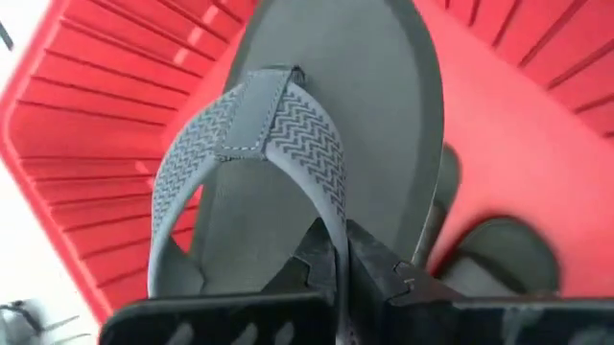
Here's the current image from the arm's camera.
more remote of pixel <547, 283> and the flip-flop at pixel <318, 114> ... pixel <547, 283>
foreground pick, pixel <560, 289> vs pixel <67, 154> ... pixel <560, 289>
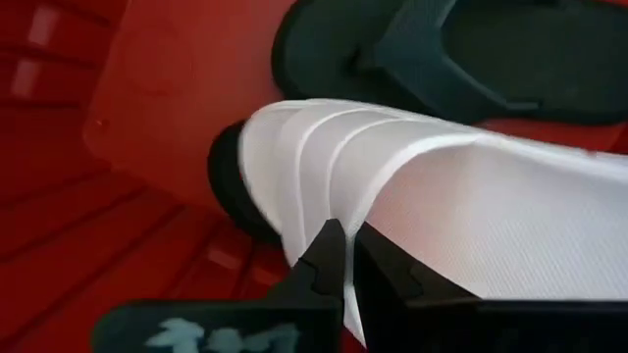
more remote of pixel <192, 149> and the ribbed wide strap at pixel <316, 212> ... pixel <192, 149>
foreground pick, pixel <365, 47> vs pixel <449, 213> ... pixel <449, 213>
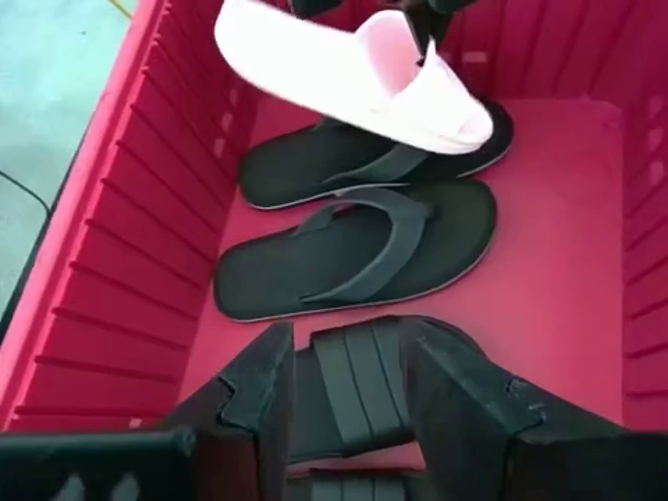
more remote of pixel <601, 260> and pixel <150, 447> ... pixel <601, 260>
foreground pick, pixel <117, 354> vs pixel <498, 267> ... pixel <117, 354>
